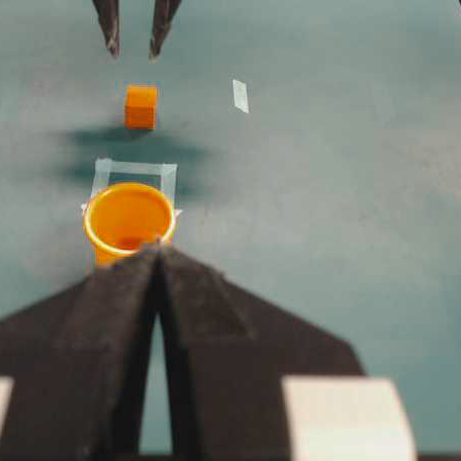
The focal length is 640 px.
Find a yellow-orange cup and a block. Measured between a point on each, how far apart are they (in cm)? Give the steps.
Yellow-orange cup: at (128, 217), depth ≈ 45.8 cm
Block: at (141, 106), depth ≈ 56.5 cm
Gap in the image plane ≈ 10.1 cm
Depth gap = 56.5 - 45.8 = 10.7 cm
Total distance = √(gap in the image plane² + depth gap²) = √(10.1² + 10.7²) = 14.7 cm
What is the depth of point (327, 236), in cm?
50.3
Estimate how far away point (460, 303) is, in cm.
46.4
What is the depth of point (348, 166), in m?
0.558
